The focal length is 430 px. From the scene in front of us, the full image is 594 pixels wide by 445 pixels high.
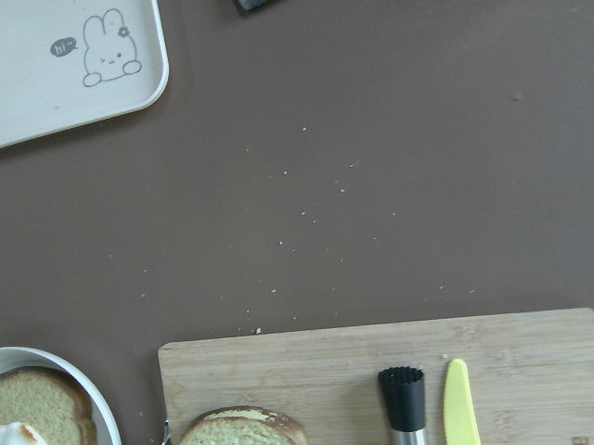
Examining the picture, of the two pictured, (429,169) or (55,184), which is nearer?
(429,169)

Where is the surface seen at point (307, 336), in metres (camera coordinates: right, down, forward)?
(0.007, 0.084, 0.311)

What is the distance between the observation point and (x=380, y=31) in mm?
310

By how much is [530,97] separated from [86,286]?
0.371 metres

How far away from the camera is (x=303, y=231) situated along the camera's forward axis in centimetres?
32.3

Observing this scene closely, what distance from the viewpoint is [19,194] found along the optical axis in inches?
14.94

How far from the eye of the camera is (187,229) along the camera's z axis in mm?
345

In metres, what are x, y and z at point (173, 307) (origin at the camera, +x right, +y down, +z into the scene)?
(-0.101, 0.070, 0.347)

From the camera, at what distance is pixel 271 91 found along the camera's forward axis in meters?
0.328

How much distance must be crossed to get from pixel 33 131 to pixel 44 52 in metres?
0.069

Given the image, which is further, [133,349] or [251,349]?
[133,349]

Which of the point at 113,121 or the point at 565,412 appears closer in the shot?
the point at 565,412

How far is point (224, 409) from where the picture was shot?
0.319 metres

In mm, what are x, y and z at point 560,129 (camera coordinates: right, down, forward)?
(174, -61, 285)

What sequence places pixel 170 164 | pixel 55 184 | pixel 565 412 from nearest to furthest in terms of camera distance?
pixel 565 412, pixel 170 164, pixel 55 184

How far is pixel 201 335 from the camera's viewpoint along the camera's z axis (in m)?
0.342

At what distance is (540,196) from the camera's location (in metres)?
0.287

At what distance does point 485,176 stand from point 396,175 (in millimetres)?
60

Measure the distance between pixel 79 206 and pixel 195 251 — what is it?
0.372 feet

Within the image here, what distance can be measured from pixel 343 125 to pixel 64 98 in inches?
9.52

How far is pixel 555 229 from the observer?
285 mm

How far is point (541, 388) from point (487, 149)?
0.532 feet

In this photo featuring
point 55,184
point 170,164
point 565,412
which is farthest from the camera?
point 55,184
